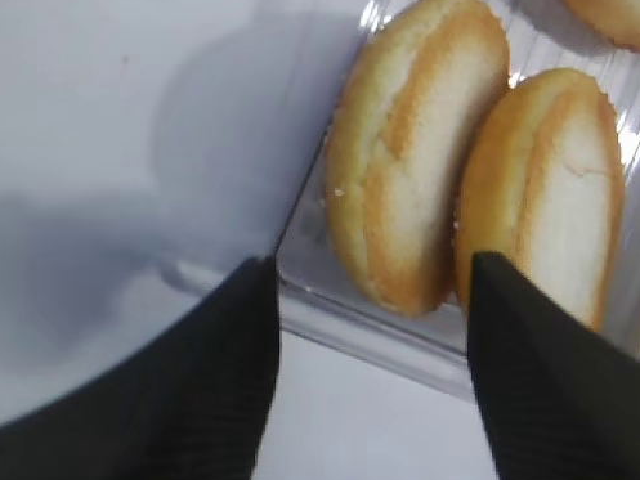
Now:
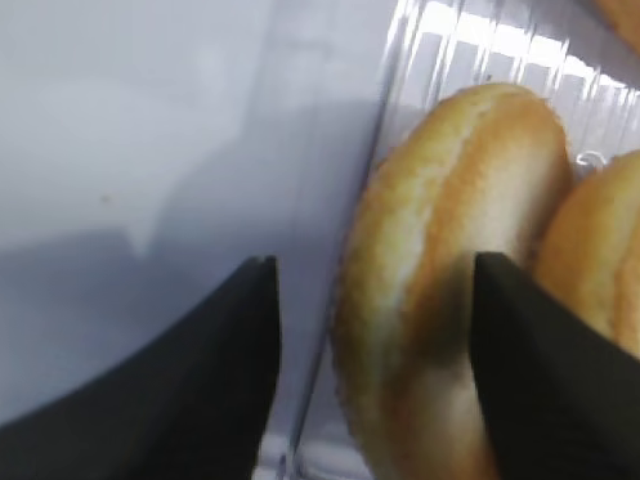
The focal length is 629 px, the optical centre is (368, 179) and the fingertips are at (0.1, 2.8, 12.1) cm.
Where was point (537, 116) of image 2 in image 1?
[491, 28]
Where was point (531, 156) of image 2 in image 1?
[484, 56]
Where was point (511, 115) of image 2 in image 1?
[474, 14]
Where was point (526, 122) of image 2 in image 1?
[483, 27]
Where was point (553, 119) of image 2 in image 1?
[503, 37]
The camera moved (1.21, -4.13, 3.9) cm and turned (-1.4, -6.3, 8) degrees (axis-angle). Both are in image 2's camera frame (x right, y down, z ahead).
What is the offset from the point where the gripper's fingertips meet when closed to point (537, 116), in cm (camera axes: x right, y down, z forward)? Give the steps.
In image 1: (491, 28)
Lens distortion: small
With the camera's turn undone = (491, 28) rotated by (1.4, 6.3, -8) degrees = (541, -14)
Parallax in y = -14 − 116 = -130 px
Pixels from centre = -14 − 179 = -193 px
Depth = (focal length × move down − pixels from centre × move ahead) ÷ parallax = (629 × (-4.13) − (-193) × 3.9) ÷ (-130) = (-2597.77 − (-752.7)) ÷ (-130) = -1845.07 ÷ (-130) = 14.2 cm
Right of the camera = (x − centre x) × depth ÷ focal length = (537 − 368) × 14.2 ÷ 629 = 3.8 cm
Down from the camera = (y − centre y) × depth ÷ focal length = (116 − 179) × 14.2 ÷ 629 = -1.4 cm
From the fingertips = (right, down, depth) − fingertips = (3.8, -1.4, 14.2) − (0.1, 2.8, 12.1) = (3.7, -4.2, 2.1) cm
Would closing now pinch that exact spot? no
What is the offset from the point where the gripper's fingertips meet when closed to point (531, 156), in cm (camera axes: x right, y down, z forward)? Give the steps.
In image 1: (484, 56)
Lens distortion: small
With the camera's turn undone = (484, 56) rotated by (1.4, 6.3, -8) degrees = (538, 16)
Parallax in y = 16 − 156 = -140 px
Pixels from centre = 16 − 179 = -163 px
Depth = (focal length × move down − pixels from centre × move ahead) ÷ parallax = (629 × (-4.13) − (-163) × 3.9) ÷ (-140) = (-2597.77 − (-635.7)) ÷ (-140) = -1962.07 ÷ (-140) = 14.0 cm
Right of the camera = (x − centre x) × depth ÷ focal length = (531 − 368) × 14.0 ÷ 629 = 3.6 cm
Down from the camera = (y − centre y) × depth ÷ focal length = (156 − 179) × 14.0 ÷ 629 = -0.5 cm
From the fingertips = (right, down, depth) − fingertips = (3.6, -0.5, 14.0) − (0.1, 2.8, 12.1) = (3.5, -3.3, 1.9) cm
Would closing now pinch that exact spot? no
